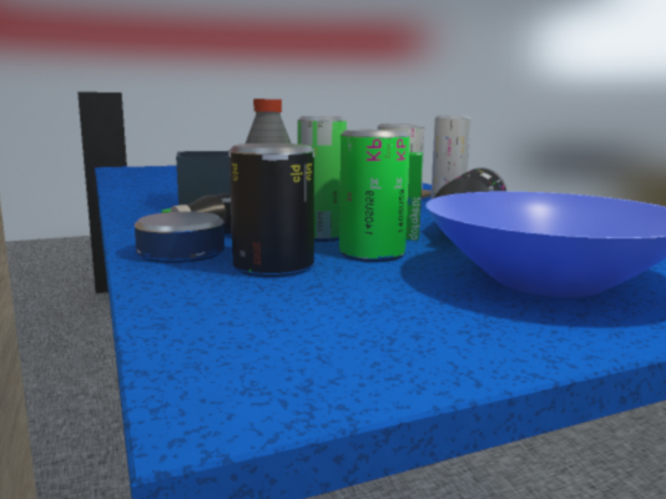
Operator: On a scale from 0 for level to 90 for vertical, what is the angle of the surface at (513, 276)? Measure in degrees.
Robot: 40
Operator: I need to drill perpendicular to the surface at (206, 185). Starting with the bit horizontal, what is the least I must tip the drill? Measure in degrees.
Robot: 0
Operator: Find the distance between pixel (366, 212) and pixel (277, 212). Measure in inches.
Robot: 3.7
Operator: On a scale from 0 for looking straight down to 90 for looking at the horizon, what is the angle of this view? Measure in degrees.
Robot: 76
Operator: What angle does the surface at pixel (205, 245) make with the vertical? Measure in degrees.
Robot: 0
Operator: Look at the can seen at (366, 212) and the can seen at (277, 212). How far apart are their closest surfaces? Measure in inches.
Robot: 1.4
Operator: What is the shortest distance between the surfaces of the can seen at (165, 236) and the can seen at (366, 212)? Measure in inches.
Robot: 4.5
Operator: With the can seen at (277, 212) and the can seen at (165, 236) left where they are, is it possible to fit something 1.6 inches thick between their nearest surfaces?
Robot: no
